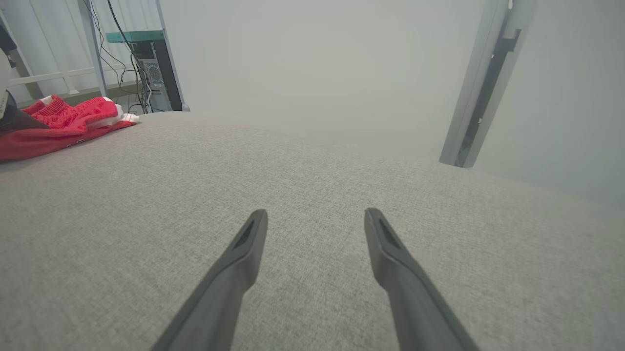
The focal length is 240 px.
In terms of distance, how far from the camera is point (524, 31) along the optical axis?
14.57 inches

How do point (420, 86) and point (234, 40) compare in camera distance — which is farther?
point (234, 40)

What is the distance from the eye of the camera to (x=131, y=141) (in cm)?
28.6

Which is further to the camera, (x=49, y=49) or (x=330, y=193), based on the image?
(x=49, y=49)

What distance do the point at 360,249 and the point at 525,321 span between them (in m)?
0.078

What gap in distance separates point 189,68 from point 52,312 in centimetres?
94.5

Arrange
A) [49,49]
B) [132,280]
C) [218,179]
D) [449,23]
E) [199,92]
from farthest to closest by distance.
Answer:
[49,49] > [199,92] > [449,23] > [218,179] > [132,280]

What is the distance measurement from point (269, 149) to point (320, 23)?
43.4 centimetres

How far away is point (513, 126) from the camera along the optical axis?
1.428 feet

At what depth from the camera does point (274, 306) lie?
0.355 ft

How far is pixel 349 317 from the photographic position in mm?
104

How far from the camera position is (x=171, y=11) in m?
0.760

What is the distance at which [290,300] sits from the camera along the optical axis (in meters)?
0.111

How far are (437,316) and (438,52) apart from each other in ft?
1.730

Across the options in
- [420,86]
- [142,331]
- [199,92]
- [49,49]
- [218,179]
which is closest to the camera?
[142,331]

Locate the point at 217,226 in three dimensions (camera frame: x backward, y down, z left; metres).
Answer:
(-0.153, 0.020, 0.060)

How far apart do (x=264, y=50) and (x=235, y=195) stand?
0.611 metres

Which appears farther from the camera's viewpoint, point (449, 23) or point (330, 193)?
point (449, 23)

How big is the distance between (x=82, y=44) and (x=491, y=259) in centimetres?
282.2

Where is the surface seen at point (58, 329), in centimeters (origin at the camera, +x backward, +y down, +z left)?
(-10.0, 5.9, 11.2)

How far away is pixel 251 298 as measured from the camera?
0.366 feet

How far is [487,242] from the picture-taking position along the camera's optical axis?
0.143m

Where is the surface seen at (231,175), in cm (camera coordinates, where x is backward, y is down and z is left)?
(-20.9, -1.8, 7.0)
